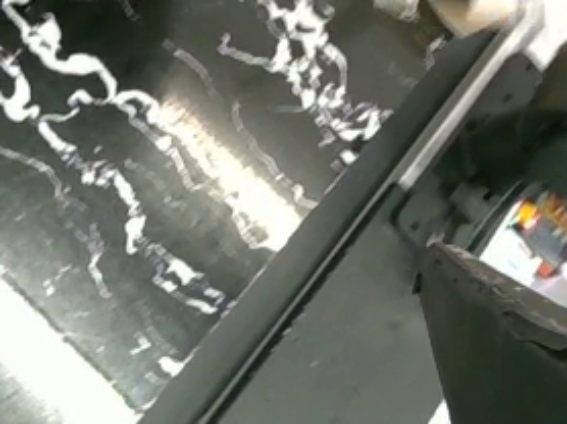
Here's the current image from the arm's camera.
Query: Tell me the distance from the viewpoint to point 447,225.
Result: ~58.2cm
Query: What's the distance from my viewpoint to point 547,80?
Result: ~51.3cm
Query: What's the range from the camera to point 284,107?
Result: ~54.4cm
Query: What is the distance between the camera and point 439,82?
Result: ~61.4cm
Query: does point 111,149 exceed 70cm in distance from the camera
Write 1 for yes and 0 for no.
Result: 0
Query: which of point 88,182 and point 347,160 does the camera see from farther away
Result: point 347,160
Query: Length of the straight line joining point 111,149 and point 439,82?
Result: ~26.8cm
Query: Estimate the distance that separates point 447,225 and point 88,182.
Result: ~25.9cm
